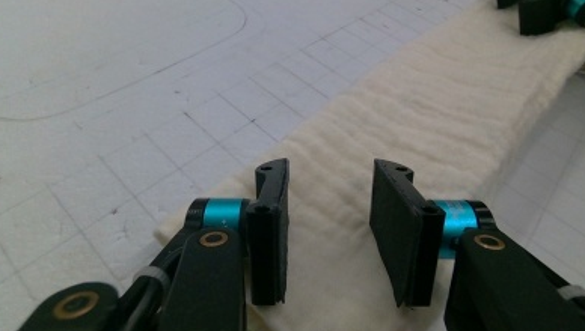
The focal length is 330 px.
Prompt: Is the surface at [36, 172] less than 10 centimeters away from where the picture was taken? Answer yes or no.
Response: No.

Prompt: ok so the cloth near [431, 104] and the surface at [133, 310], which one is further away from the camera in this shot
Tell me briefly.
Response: My answer is the cloth near [431, 104].

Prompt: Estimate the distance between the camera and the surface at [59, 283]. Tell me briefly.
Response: Its depth is about 10.2 centimeters.

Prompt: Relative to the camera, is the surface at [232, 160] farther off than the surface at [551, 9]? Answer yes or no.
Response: No.

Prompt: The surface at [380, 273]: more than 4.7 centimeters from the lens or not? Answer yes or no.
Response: Yes.

